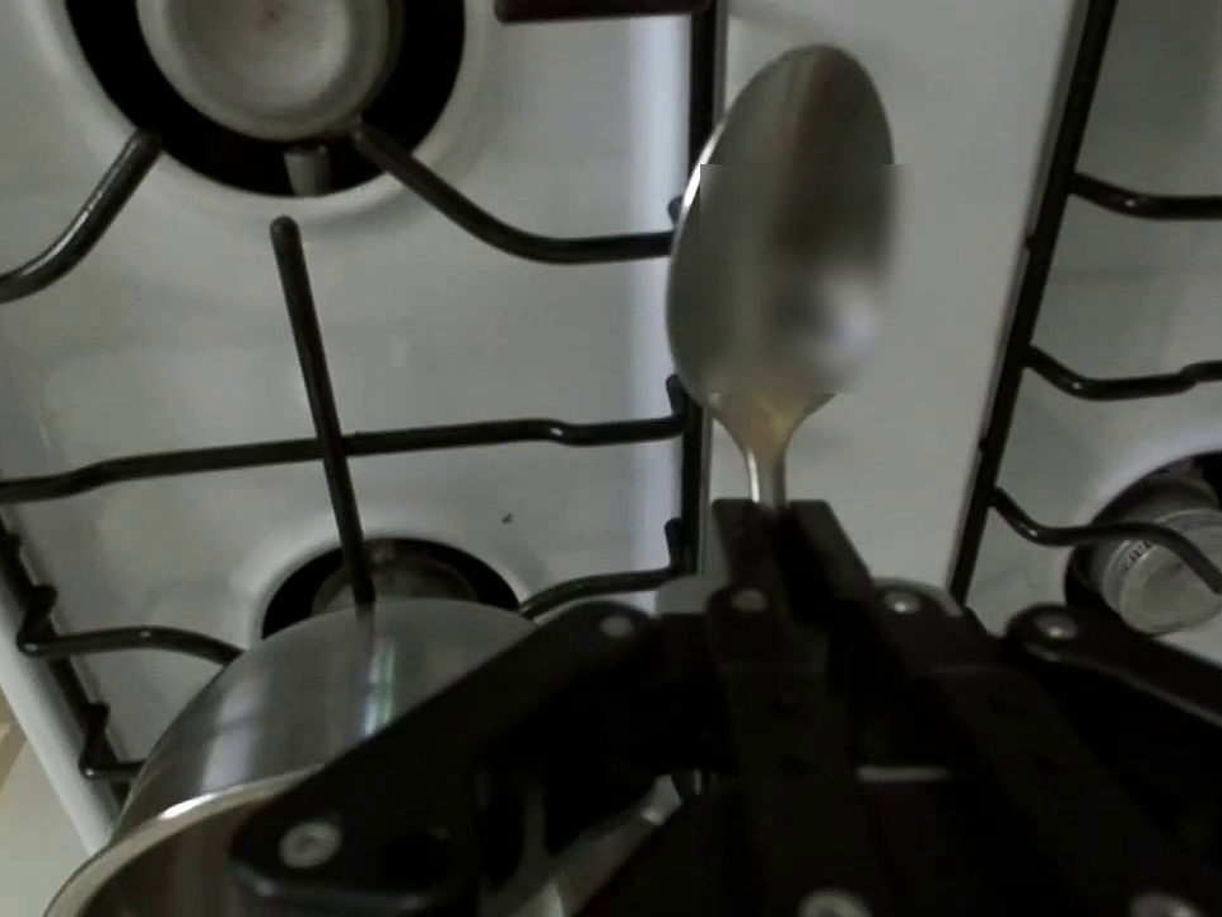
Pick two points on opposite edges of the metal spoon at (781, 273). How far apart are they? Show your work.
Physical size ≈ 3.9 cm
Edges: (672, 254), (879, 291)
Apparent size = √((879 − 672)² + (291 − 254)²) = 210 px
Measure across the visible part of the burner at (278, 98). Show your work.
Physical size ≈ 8.9 cm
Edges: (111, 98), (448, 98)
Apparent size = 448 − 111 = 337 px
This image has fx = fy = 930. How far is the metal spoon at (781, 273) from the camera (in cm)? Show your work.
Depth = focal length × physical size ÷ apparent size = 930 × 3.9 ÷ 210 = 17.3 cm
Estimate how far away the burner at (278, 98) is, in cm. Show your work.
Depth = focal length × physical size ÷ apparent size = 930 × 8.9 ÷ 337 = 24.6 cm
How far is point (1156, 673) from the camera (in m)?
0.110
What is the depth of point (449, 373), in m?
0.312
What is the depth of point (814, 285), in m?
0.171
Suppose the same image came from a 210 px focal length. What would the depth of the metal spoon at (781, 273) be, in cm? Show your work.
Depth = focal length × physical size ÷ apparent size = 210 × 3.9 ÷ 210 = 3.9 cm
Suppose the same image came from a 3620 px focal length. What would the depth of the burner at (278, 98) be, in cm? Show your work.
Depth = focal length × physical size ÷ apparent size = 3620 × 8.9 ÷ 337 = 95.6 cm
